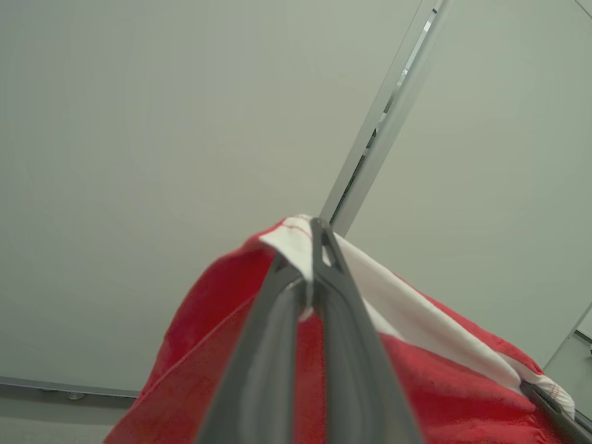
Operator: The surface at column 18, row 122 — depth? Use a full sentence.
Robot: The camera is separated from the surface at column 18, row 122 by 43.1 cm.
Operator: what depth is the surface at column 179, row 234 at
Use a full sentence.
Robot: The surface at column 179, row 234 appears at a camera distance of 57.1 cm.
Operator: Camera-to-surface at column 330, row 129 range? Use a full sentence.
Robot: The distance from the camera to the surface at column 330, row 129 is 56.2 cm.
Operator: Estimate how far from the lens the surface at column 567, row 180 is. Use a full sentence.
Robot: The surface at column 567, row 180 lies at roughly 73.8 cm from the camera.
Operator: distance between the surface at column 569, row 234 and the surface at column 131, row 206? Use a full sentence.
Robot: The direct distance between the surface at column 569, row 234 and the surface at column 131, row 206 works out to 111.1 cm.
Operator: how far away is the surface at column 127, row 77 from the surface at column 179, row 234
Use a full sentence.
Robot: As the crow flies, the surface at column 179, row 234 to the surface at column 127, row 77 is 27.8 cm.
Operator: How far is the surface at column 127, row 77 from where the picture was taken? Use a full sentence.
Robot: The range from the camera to the surface at column 127, row 77 is 45.0 cm.
